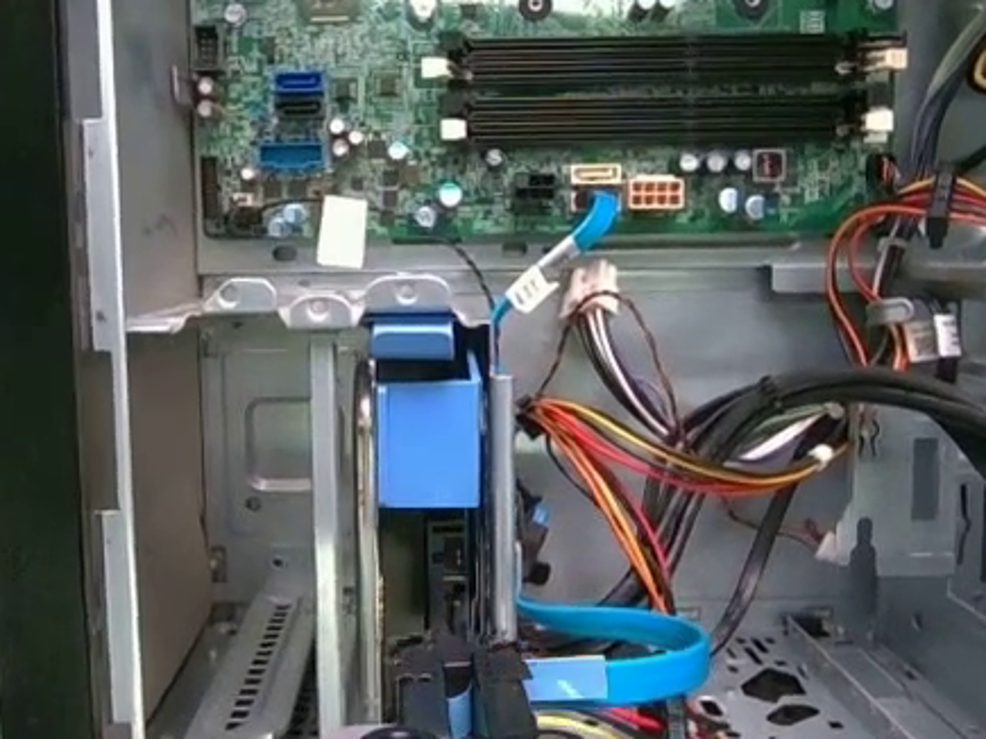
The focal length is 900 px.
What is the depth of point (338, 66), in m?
0.319
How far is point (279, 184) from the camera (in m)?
0.322
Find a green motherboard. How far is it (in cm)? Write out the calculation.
Pixel: (493, 3)
Edge pixels: (196, 11), (896, 11)
Apparent span = 896 - 196 = 700 px
True span ≈ 24.7 cm
Distance from the camera = focal length * true span / apparent span = 900 * 24.7 / 700 = 31.8 cm
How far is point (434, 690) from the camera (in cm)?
14.5
